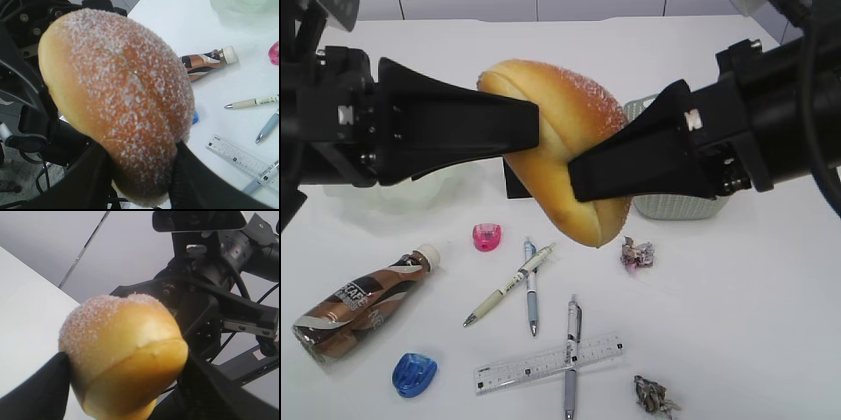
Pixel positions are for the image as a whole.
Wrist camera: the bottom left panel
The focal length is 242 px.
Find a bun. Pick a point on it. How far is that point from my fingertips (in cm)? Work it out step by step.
Where the fingertips would meet: pixel (126, 369), depth ≈ 12.0 cm
Bun: pixel (121, 353), depth ≈ 8.9 cm
Forward = object depth - fingertip depth = 8.9 - 12.0 = -3.1 cm
Right of the fingertips ≈ -0.2 cm
Down from the fingertips ≈ -1.4 cm
Distance = √(forward² + right² + down²) = √((-3.1)² + (-0.2)² + (-1.4)²) = 3.4 cm
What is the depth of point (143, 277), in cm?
89.7
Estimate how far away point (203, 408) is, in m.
0.093
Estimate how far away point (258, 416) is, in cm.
6.7
